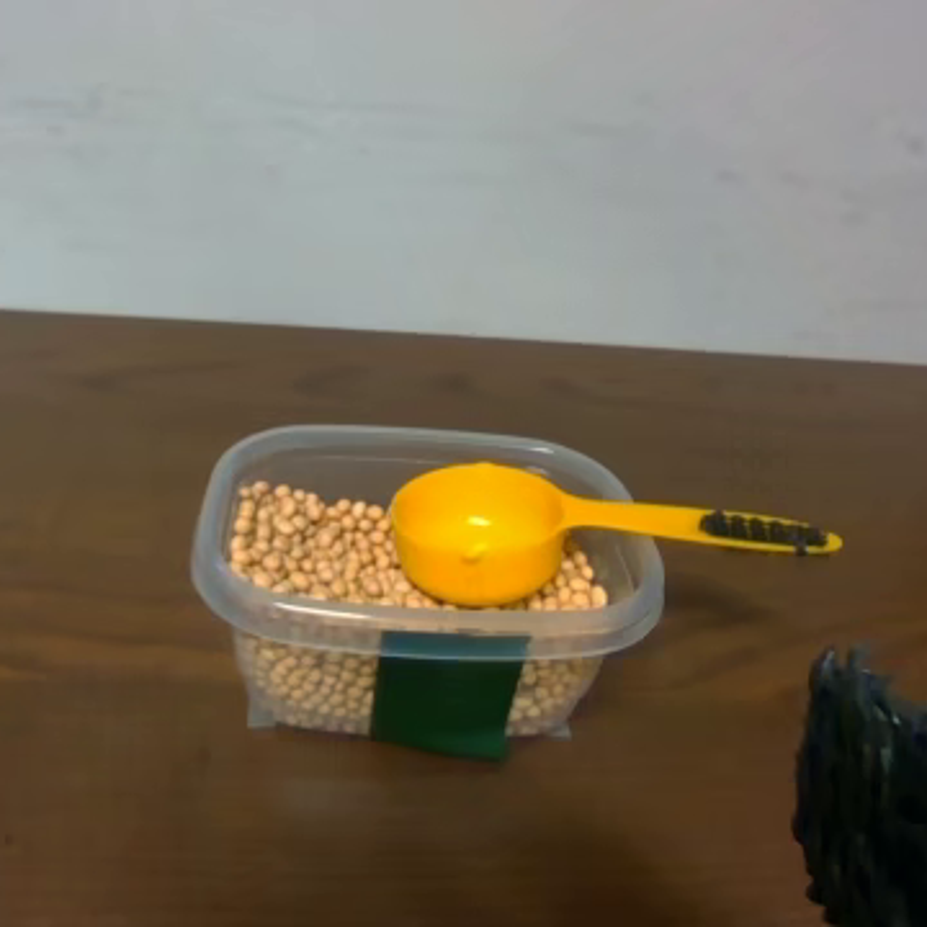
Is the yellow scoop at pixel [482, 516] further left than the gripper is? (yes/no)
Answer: No.
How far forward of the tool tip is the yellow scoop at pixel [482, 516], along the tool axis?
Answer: Approx. 19.3 cm.
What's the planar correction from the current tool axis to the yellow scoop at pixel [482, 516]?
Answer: 4.0 cm to the right / 7.2 cm down.
